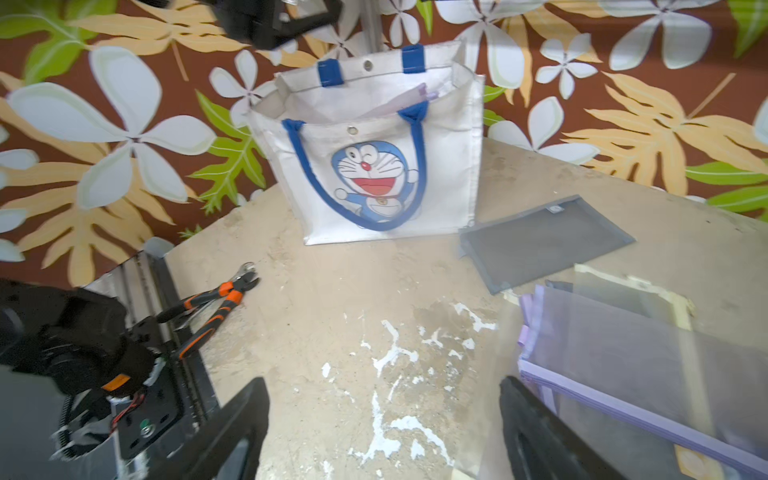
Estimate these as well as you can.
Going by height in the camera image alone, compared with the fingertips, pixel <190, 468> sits lower.
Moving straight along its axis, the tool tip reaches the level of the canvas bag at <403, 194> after 14 inches.
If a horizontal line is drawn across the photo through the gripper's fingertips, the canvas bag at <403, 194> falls above it.
